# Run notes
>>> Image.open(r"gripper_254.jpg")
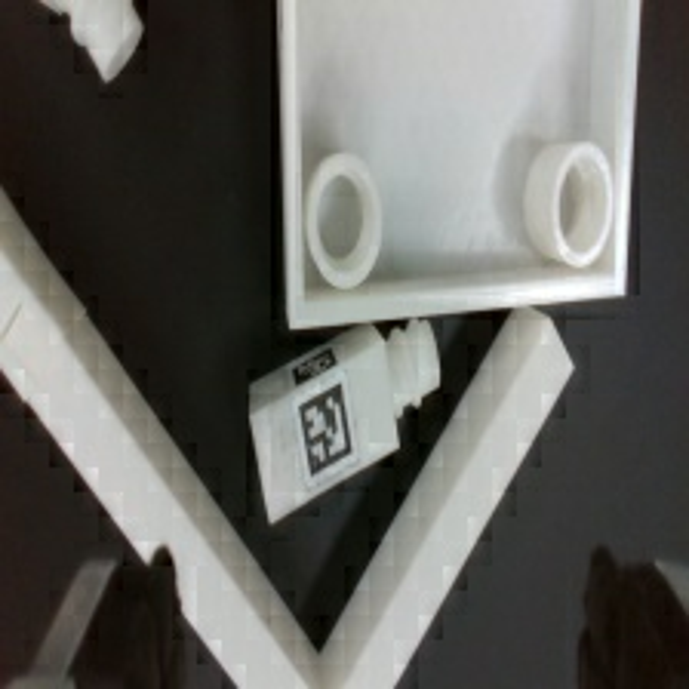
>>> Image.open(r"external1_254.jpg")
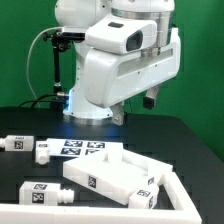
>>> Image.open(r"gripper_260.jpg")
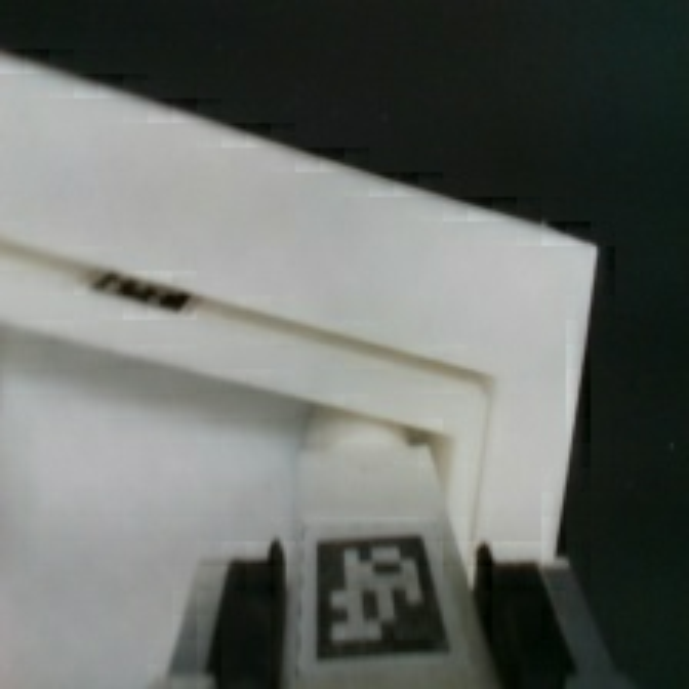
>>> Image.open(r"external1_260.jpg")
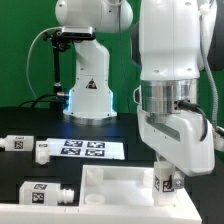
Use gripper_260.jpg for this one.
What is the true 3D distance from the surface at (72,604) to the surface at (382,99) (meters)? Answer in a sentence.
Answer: The vector from the surface at (72,604) to the surface at (382,99) has a length of 0.120 m.
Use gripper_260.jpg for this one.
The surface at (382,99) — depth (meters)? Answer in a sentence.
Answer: The camera's distance to the surface at (382,99) comes out to 0.130 m.
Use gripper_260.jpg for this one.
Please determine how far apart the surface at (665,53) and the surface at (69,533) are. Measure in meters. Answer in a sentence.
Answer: In the real scene, the surface at (665,53) and the surface at (69,533) are separated by 0.182 m, point to point.
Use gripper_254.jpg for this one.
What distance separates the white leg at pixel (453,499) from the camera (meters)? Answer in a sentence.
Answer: Measured from the camera, the white leg at pixel (453,499) is 0.235 m away.
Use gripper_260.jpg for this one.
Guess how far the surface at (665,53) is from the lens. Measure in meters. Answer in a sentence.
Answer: Measured from the camera, the surface at (665,53) is 0.133 m away.
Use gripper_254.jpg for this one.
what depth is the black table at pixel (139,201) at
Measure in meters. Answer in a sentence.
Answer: Along the camera's viewing axis, the black table at pixel (139,201) is 0.218 m out.
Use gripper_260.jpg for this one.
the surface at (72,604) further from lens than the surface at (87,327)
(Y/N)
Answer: Y
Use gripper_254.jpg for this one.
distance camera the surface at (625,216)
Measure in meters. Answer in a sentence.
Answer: The surface at (625,216) has a depth from the camera of 0.241 m.
